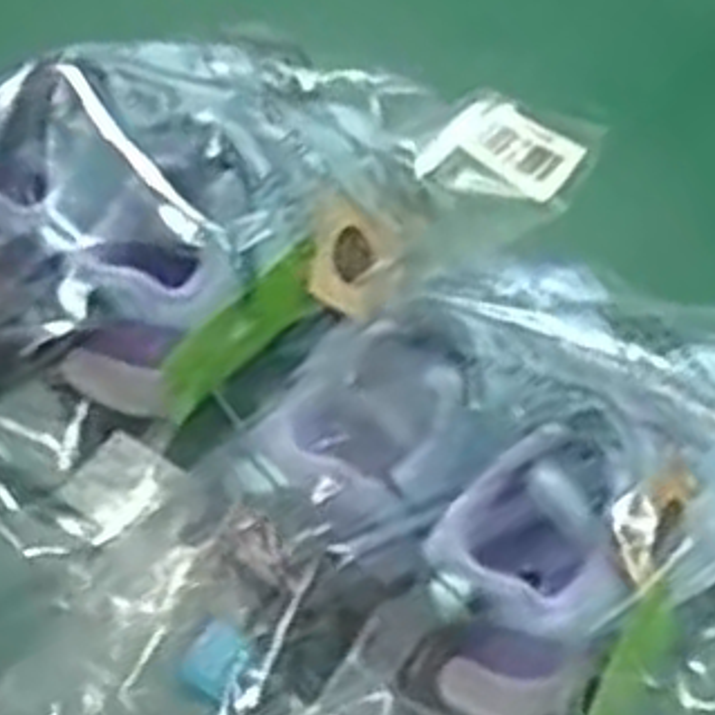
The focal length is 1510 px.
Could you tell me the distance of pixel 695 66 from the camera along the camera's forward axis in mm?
751

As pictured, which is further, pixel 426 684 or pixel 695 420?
pixel 695 420

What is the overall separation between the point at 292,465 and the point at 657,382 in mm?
123

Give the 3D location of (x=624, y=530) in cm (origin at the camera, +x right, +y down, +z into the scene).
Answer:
(7.9, 5.1, 44.9)

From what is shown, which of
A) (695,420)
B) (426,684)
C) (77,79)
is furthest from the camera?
(77,79)

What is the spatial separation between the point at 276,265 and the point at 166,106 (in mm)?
88

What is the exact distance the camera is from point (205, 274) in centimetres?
54.1

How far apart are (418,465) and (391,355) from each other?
0.04m

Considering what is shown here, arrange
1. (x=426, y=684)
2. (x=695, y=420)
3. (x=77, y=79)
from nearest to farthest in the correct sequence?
(x=426, y=684)
(x=695, y=420)
(x=77, y=79)

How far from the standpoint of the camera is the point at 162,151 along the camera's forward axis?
1.870 ft

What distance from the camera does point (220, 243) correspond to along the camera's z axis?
1.767 ft

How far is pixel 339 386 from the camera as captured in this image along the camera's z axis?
1.650ft

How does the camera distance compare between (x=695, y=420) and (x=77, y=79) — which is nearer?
(x=695, y=420)

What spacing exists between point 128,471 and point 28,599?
6.4cm

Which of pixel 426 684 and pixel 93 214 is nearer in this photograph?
pixel 426 684

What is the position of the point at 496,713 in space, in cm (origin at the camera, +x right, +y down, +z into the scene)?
(4.3, 11.0, 46.4)

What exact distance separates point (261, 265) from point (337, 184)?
0.07 meters

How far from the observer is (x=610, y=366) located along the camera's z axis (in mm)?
499

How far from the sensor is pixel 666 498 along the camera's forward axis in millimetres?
478

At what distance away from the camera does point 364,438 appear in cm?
49.7

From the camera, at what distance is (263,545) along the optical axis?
19.03 inches

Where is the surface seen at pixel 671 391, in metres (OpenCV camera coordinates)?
(0.102, 0.011, 0.502)
